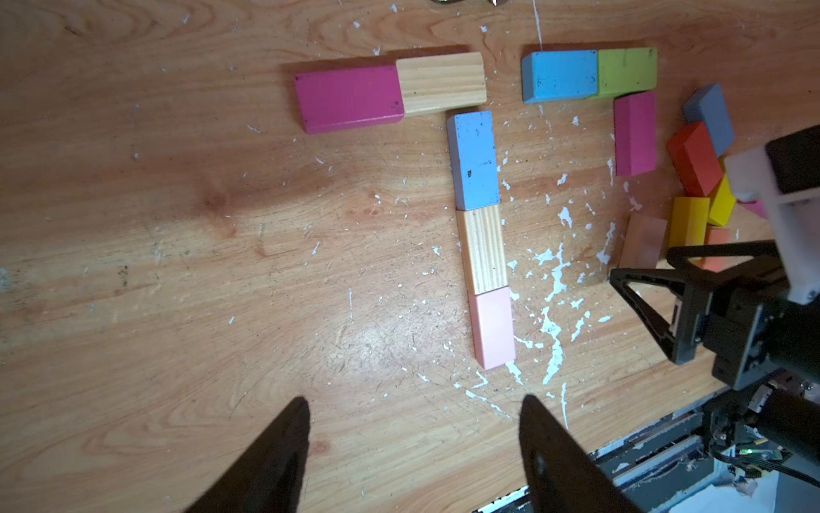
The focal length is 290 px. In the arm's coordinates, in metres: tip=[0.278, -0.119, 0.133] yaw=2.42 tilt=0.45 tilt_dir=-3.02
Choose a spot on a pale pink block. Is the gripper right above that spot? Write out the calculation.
Pale pink block: at (491, 307)
Spot straight below the gripper: (364, 302)
Offset right in the picture ≈ 0.095 m
Offset up in the picture ≈ -0.008 m
Picture right, in the arm's axes = (cos(yaw), sin(yaw)) = (cos(2.42), sin(2.42)) = (-0.751, 0.661)
Picture up, in the arm's axes = (-sin(yaw), cos(yaw)) = (-0.661, -0.751)
Move = offset right × picture right + offset up × picture up = 0.095 × (-0.751, 0.661) + (-0.008) × (-0.661, -0.751) = (-0.066, 0.069) m
Target = tip + move = (0.278, -0.119) + (-0.066, 0.069) = (0.212, -0.050) m
Distance to move = √((-0.066)² + 0.069²) = 0.095 m
Lined up (within 0.02 m)? 0.095 ≥ 0.02, so no
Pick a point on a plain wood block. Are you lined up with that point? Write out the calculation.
Plain wood block: at (442, 82)
Spot straight below the gripper: (364, 302)
Offset right in the picture ≈ 0.052 m
Offset up in the picture ≈ 0.136 m
Picture right, in the arm's axes = (cos(yaw), sin(yaw)) = (cos(2.42), sin(2.42)) = (-0.751, 0.661)
Picture up, in the arm's axes = (-sin(yaw), cos(yaw)) = (-0.661, -0.751)
Move = offset right × picture right + offset up × picture up = 0.052 × (-0.751, 0.661) + 0.136 × (-0.661, -0.751) = (-0.129, -0.068) m
Target = tip + move = (0.278, -0.119) + (-0.129, -0.068) = (0.149, -0.187) m
Distance to move = √((-0.129)² + (-0.068)²) = 0.146 m
Lined up (within 0.02 m)? 0.146 ≥ 0.02, so no
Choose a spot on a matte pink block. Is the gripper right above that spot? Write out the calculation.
Matte pink block: at (346, 98)
Spot straight below the gripper: (364, 302)
Offset right in the picture ≈ -0.009 m
Offset up in the picture ≈ 0.121 m
Picture right, in the arm's axes = (cos(yaw), sin(yaw)) = (cos(2.42), sin(2.42)) = (-0.751, 0.661)
Picture up, in the arm's axes = (-sin(yaw), cos(yaw)) = (-0.661, -0.751)
Move = offset right × picture right + offset up × picture up = -0.009 × (-0.751, 0.661) + 0.121 × (-0.661, -0.751) = (-0.073, -0.097) m
Target = tip + move = (0.278, -0.119) + (-0.073, -0.097) = (0.205, -0.216) m
Distance to move = √((-0.073)² + (-0.097)²) = 0.121 m
Lined up (within 0.02 m)? 0.121 ≥ 0.02, so no
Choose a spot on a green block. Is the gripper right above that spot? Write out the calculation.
Green block: at (628, 68)
Spot straight below the gripper: (364, 302)
Offset right in the picture ≈ 0.207 m
Offset up in the picture ≈ 0.162 m
Picture right, in the arm's axes = (cos(yaw), sin(yaw)) = (cos(2.42), sin(2.42)) = (-0.751, 0.661)
Picture up, in the arm's axes = (-sin(yaw), cos(yaw)) = (-0.661, -0.751)
Move = offset right × picture right + offset up × picture up = 0.207 × (-0.751, 0.661) + 0.162 × (-0.661, -0.751) = (-0.263, 0.015) m
Target = tip + move = (0.278, -0.119) + (-0.263, 0.015) = (0.015, -0.104) m
Distance to move = √((-0.263)² + 0.015²) = 0.263 m
Lined up (within 0.02 m)? 0.263 ≥ 0.02, so no
